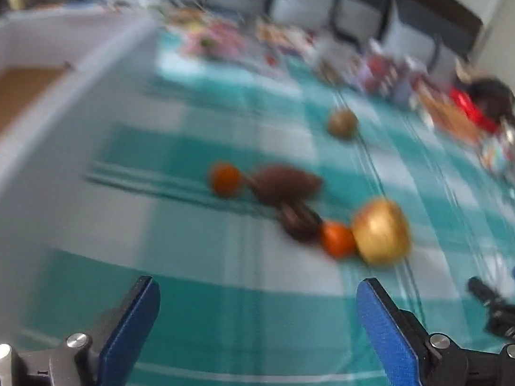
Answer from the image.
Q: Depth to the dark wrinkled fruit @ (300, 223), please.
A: 25.8 cm.
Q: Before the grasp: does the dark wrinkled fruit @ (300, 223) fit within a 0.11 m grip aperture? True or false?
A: True.
